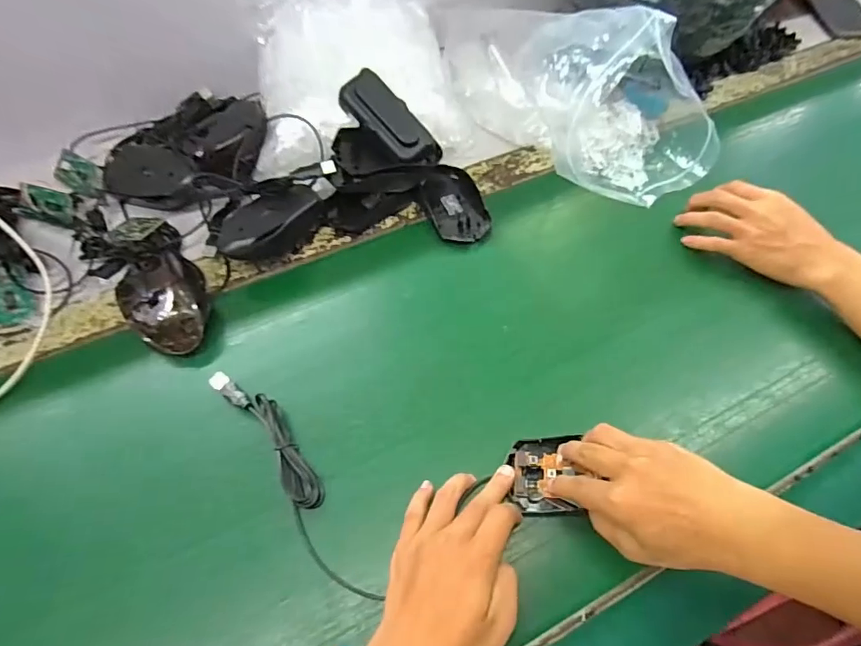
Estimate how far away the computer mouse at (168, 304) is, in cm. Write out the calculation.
Opposite edges: (168, 251), (167, 355)
Real span ≈ 9.6 cm
Apparent span = √((168 − 167)² + (355 − 251)²) = 104 px
Focal length ≈ 490 px
Depth = focal length × real span ÷ apparent span = 490 × 9.6 ÷ 104 = 45.2 cm
